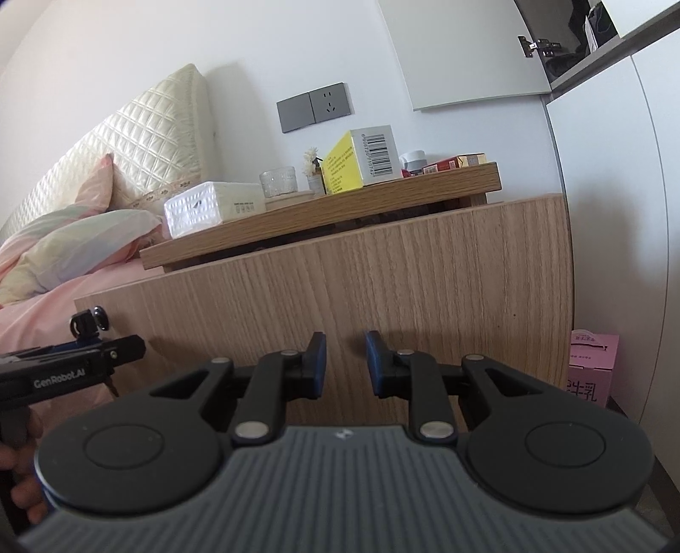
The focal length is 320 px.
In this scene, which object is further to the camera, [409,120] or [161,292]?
[409,120]

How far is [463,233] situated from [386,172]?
0.15 metres

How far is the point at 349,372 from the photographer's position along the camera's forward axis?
155 mm

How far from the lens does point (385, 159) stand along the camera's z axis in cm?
26.4

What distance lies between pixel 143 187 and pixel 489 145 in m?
0.83

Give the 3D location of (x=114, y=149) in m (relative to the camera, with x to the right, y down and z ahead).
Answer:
(-0.644, -0.325, 0.668)

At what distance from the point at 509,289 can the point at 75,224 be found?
0.65 m

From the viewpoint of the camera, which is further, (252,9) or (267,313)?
(252,9)

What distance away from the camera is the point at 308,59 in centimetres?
66.0

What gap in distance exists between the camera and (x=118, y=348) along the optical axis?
0.16 meters

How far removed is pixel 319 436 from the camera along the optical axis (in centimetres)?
5.5

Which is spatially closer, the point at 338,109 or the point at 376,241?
the point at 376,241

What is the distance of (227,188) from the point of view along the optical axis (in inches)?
14.92

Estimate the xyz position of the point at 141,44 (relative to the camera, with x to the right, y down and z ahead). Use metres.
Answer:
(-0.702, -0.759, 0.715)

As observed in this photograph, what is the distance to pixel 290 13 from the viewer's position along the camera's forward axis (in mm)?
634

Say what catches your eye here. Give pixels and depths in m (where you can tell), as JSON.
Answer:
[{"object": "pink carton", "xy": [592, 366], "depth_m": 0.388}, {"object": "white wardrobe", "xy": [616, 170]}, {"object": "lock", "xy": [100, 318], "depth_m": 0.206}]

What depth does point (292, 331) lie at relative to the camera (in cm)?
15.8

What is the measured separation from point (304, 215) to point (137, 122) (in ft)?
2.33
